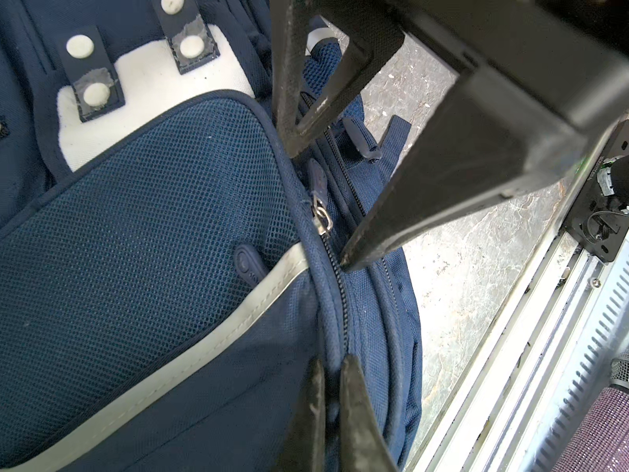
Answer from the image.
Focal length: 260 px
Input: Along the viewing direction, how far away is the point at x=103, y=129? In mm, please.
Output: 145 mm
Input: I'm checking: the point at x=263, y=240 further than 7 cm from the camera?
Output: yes
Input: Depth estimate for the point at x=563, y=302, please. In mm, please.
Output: 294 mm
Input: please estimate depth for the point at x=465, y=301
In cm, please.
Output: 28 cm
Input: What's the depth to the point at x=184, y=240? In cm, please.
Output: 12 cm
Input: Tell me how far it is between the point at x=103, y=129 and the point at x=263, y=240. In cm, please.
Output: 11 cm
